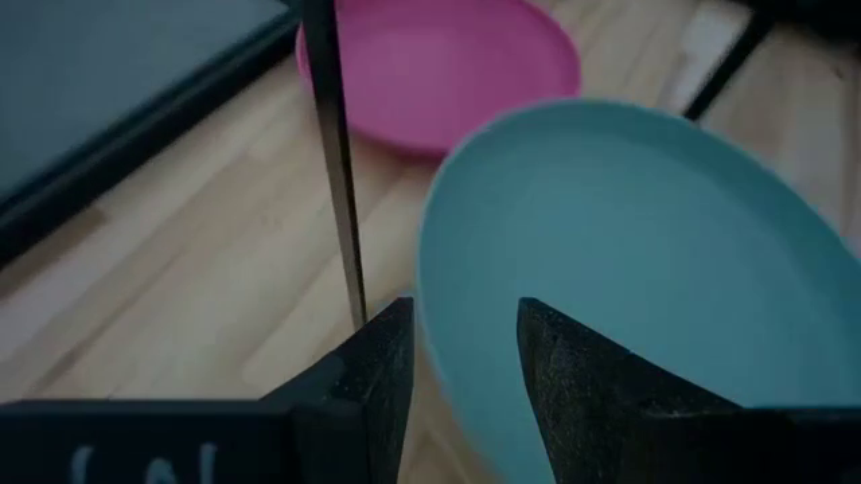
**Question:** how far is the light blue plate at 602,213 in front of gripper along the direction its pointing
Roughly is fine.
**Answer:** 10 centimeters in the pointing direction.

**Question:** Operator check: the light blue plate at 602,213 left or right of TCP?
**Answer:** Easy: right.

